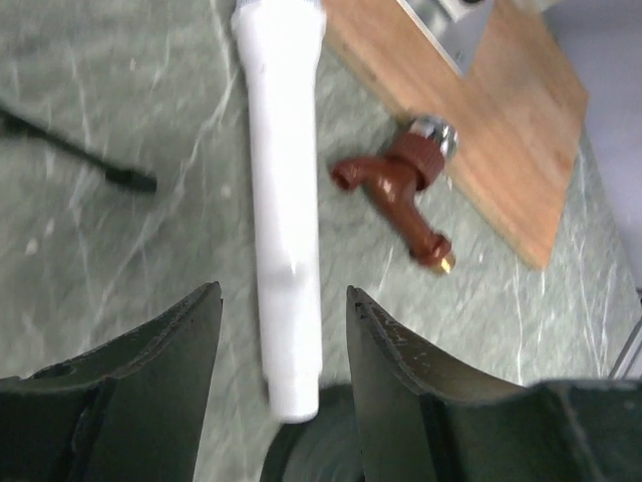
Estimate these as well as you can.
Starting from the centre of the picture, which direction leads away from the brown wooden board at [513, 107], right or left?

Left.

Would cropping away the right half of the photo leave the part of the brown wooden board at [513, 107] in it?

No.

